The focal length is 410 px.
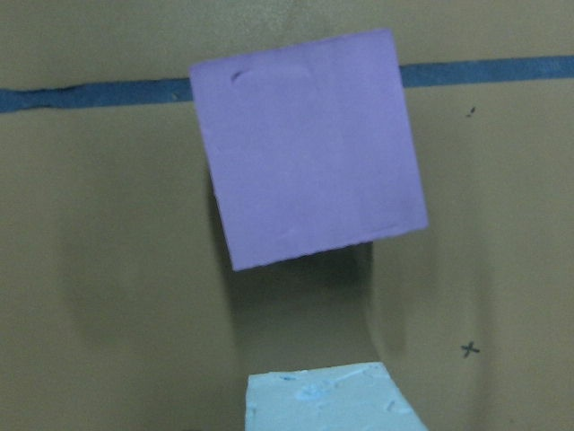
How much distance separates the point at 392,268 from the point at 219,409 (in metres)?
0.098

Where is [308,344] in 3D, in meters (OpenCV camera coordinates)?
(0.009, 0.057, 0.183)

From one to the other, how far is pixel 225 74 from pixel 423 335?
141 mm

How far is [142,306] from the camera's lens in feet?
0.578

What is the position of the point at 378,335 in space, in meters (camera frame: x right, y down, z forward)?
(0.040, 0.054, 0.185)

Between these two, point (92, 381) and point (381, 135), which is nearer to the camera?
point (381, 135)

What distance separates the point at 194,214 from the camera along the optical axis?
176 millimetres

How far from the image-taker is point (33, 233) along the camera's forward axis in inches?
6.76

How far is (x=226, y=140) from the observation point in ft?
0.385

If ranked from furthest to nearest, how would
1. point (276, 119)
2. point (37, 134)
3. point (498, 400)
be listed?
point (498, 400), point (37, 134), point (276, 119)

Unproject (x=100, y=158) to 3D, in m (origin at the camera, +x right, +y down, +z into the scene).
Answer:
(-0.078, -0.023, 0.172)

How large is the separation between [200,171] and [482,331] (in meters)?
0.145

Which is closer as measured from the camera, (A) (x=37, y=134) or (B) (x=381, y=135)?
(B) (x=381, y=135)

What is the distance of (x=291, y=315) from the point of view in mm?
181

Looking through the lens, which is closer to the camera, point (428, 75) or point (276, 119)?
point (276, 119)

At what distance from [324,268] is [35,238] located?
0.400 feet

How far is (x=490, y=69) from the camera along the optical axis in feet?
0.602

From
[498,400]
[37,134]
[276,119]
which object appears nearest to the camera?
[276,119]

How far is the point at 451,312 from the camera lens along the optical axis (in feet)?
0.613

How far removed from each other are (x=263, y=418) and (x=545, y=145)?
0.548ft

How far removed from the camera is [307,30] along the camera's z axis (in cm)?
17.7

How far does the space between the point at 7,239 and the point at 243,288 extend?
0.100 m

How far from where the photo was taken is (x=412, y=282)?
0.185m
